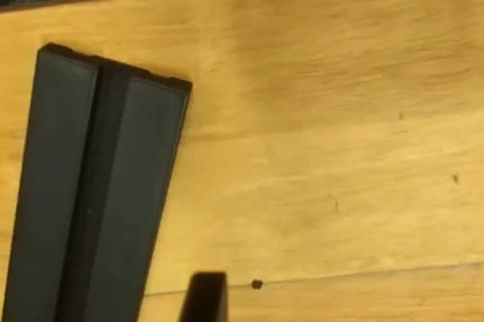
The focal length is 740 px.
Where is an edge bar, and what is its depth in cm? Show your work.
Location: (98, 206)
Edges: (19, 192), (159, 225)
Span in the image = sqrt((159 - 19)**2 + (225 - 192)**2) = 144 px
True span ~ 6.4 cm
Depth = focal length * true span / span in the image = 740 * 6.4 / 144 = 32.9 cm
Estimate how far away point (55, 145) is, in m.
0.322
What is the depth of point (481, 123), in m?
0.326
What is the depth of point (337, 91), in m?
0.324
